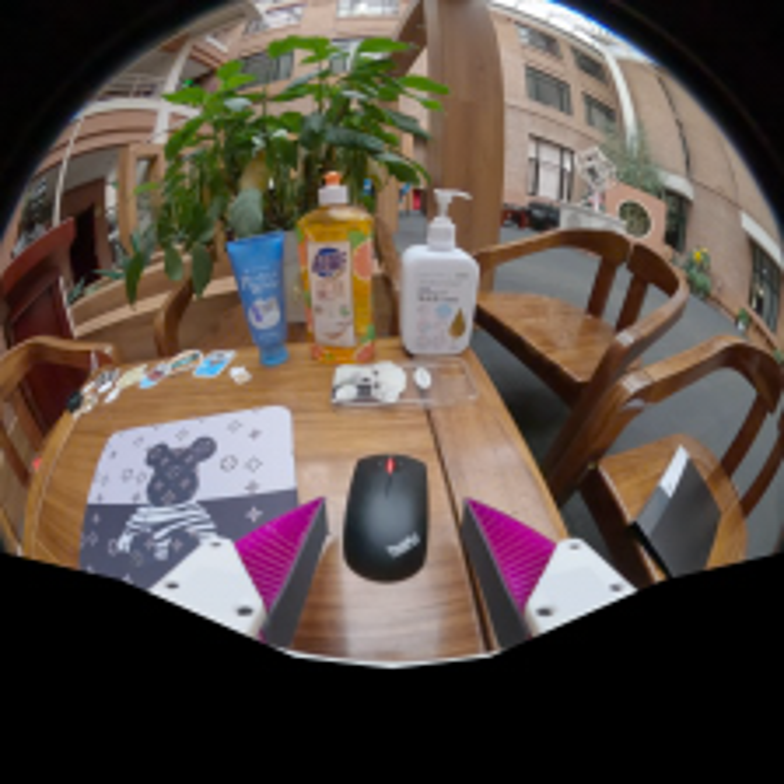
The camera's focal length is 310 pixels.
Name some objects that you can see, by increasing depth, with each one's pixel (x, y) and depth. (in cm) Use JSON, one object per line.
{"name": "black computer mouse", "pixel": [386, 498], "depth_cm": 19.6}
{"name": "bear mouse pad", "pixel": [159, 491], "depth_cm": 20.5}
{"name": "orange dish soap bottle", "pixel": [334, 239], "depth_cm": 27.5}
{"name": "blue tube", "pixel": [257, 264], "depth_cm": 29.5}
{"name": "white pump bottle", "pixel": [439, 278], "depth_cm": 31.3}
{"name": "clear plastic case", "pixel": [421, 379], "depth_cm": 32.1}
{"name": "sticker", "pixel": [155, 376], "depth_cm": 35.0}
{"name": "sticker", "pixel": [211, 365], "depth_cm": 36.9}
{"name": "sticker", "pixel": [183, 362], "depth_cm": 37.8}
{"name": "wooden chair", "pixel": [572, 351], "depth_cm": 72.4}
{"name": "wooden chair", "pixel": [232, 330], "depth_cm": 82.1}

